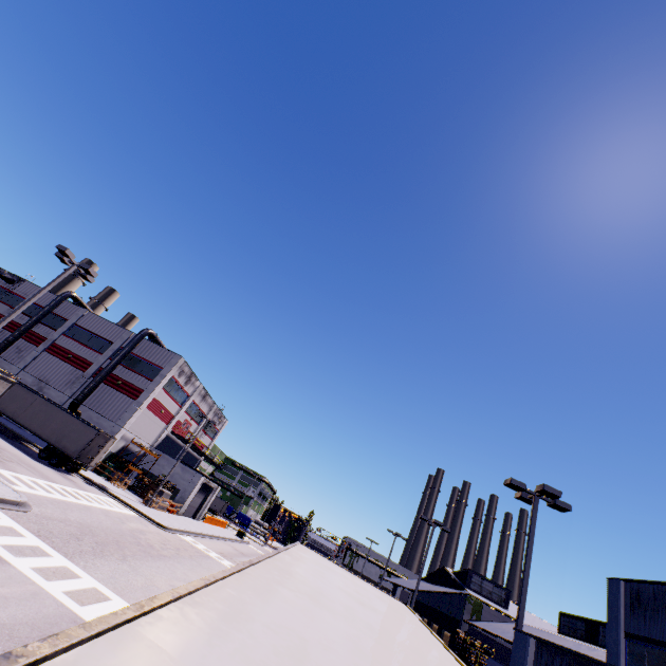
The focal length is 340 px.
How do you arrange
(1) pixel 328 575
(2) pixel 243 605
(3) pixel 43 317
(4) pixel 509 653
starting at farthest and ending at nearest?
1. (3) pixel 43 317
2. (4) pixel 509 653
3. (1) pixel 328 575
4. (2) pixel 243 605

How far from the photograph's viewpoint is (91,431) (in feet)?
97.2

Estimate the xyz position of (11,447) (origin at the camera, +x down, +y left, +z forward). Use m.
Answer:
(8.86, 24.79, 26.26)

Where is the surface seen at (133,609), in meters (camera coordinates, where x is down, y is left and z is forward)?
(1.12, 0.80, 1.38)

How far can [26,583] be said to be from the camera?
9.80 metres

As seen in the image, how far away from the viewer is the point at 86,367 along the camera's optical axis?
41.8 m

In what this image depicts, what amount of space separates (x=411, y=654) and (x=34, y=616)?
34.6ft

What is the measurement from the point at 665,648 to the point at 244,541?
56834mm

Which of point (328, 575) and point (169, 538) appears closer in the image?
point (328, 575)

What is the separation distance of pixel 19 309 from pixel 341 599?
19.8 metres

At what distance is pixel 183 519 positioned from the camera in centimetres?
3990

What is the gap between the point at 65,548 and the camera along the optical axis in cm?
1369

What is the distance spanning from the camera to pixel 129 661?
1.12m

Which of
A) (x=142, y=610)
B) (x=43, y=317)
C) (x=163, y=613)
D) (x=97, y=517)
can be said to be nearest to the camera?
(x=142, y=610)

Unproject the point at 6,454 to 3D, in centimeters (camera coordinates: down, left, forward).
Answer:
(836, 2247, 2350)

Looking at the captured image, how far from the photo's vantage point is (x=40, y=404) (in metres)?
31.1

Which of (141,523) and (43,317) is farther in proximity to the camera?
(43,317)

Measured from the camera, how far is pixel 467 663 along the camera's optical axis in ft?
88.8

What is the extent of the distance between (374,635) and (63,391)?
4887 cm

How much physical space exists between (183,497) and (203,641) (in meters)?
47.2

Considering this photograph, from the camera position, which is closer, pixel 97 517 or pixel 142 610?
pixel 142 610

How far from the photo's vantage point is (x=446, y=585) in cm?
4518

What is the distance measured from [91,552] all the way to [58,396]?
3280 centimetres
